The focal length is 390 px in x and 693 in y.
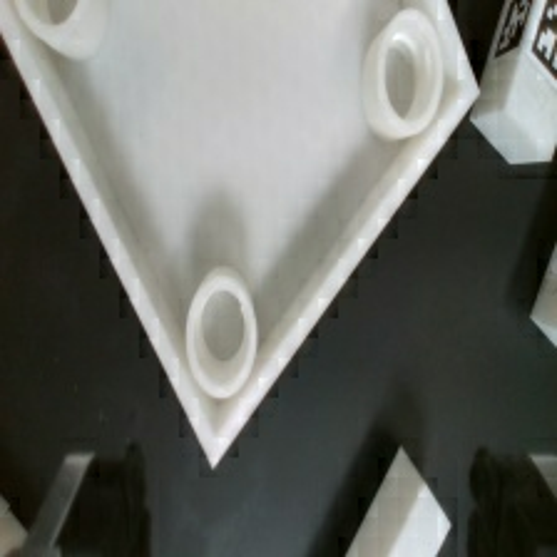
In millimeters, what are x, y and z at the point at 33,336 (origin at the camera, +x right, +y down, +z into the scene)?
(-126, 18, 199)

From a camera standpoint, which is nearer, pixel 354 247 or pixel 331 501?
pixel 354 247

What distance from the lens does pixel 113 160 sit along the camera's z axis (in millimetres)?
198

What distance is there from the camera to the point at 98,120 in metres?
0.196

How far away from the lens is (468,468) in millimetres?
238

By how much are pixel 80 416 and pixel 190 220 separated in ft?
0.264

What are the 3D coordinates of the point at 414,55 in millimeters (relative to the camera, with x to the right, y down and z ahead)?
(66, -62, 197)

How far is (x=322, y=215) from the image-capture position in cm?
21.4

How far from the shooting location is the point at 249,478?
0.721 feet

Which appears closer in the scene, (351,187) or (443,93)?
(443,93)

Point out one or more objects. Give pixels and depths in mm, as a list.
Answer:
- leg [414, 506]: 208 mm

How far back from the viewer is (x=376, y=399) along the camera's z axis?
0.227 meters

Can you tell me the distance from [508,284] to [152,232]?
0.669 ft

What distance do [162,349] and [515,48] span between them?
193mm

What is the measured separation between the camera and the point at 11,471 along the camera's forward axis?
20.1 cm

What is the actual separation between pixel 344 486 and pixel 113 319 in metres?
0.138

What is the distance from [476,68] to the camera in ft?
0.729
